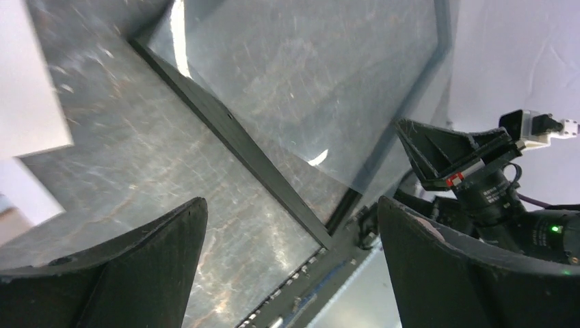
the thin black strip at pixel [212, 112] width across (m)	0.023
